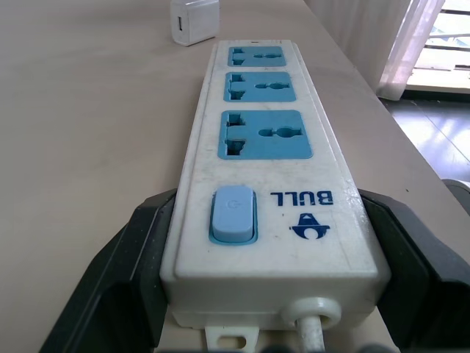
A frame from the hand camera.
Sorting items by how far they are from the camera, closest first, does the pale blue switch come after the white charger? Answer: no
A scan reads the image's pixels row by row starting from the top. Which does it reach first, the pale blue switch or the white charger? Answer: the white charger
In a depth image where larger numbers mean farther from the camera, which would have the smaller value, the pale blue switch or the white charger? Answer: the pale blue switch
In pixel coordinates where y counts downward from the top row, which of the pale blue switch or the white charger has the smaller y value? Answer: the white charger
